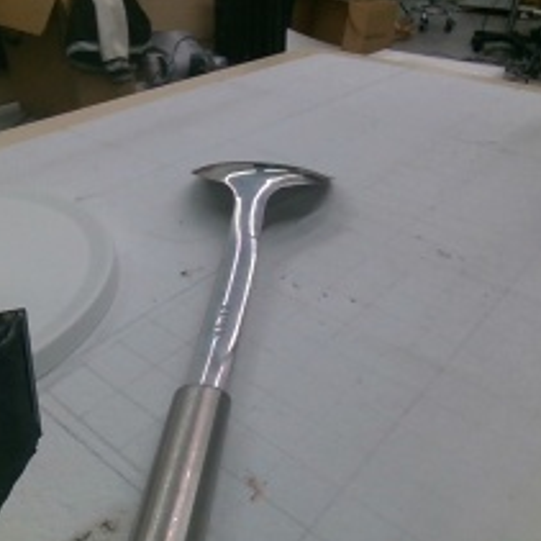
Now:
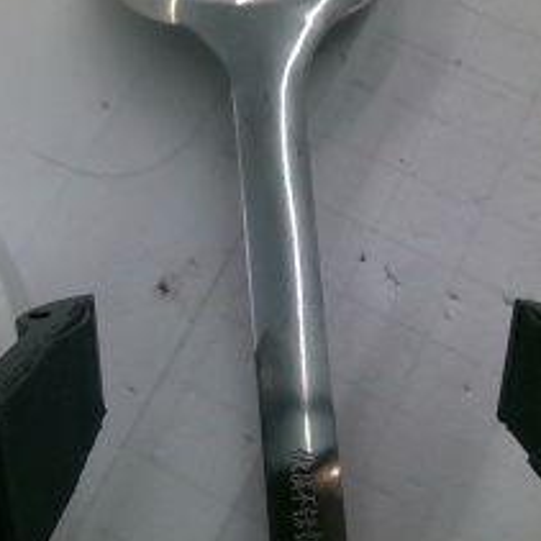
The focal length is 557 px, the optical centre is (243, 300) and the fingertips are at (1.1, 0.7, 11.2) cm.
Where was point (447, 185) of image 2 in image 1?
[333, 263]
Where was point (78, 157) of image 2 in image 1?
[162, 233]
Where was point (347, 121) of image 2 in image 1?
[292, 239]
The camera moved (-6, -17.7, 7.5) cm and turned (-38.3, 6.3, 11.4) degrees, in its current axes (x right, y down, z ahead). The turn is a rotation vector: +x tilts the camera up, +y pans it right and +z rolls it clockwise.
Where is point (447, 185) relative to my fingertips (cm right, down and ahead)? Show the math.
Match in image 1: (333, 263)
Lens distortion: small
Without the rotation = (333, 263) rotated by (38.3, -6.3, -11.4) degrees = (230, -216)
Disparity in y = -216 - 185 = -401 px
Pixels from centre = -216 - 300 = -516 px
Depth = (focal length · move down - pixels from centre · move ahead) / disparity = (557 · (-17.7) - (-516) · 7.5) / (-401) = (-9858.9 - (-3870)) / (-401) = -5988.9 / (-401) = 14.9 cm
Right of the camera = (x - centre x) · depth / focal length = (447 - 243) · 14.9 / 557 = 5.5 cm
Down from the camera = (y - centre y) · depth / focal length = (185 - 300) · 14.9 / 557 = -3.1 cm
Offset = (right, down, depth) - fingertips = (5.5, -3.1, 14.9) - (1.1, 0.7, 11.2) = (4.4, -3.8, 3.7) cm
Between the fingers? no
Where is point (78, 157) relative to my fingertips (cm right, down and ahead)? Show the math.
Match in image 1: (162, 233)
Lens distortion: small
Without the rotation = (162, 233) rotated by (38.3, -6.3, -11.4) degrees = (-15, -229)
Disparity in y = -229 - 157 = -386 px
Pixels from centre = -229 - 300 = -529 px
Depth = (focal length · move down - pixels from centre · move ahead) / disparity = (557 · (-17.7) - (-529) · 7.5) / (-386) = (-9858.9 - (-3967.5)) / (-386) = -5891.4 / (-386) = 15.3 cm
Right of the camera = (x - centre x) · depth / focal length = (78 - 243) · 15.3 / 557 = -4.5 cm
Down from the camera = (y - centre y) · depth / focal length = (157 - 300) · 15.3 / 557 = -3.9 cm
Offset = (right, down, depth) - fingertips = (-4.5, -3.9, 15.3) - (1.1, 0.7, 11.2) = (-5.6, -4.6, 4.1) cm
Between the fingers? no
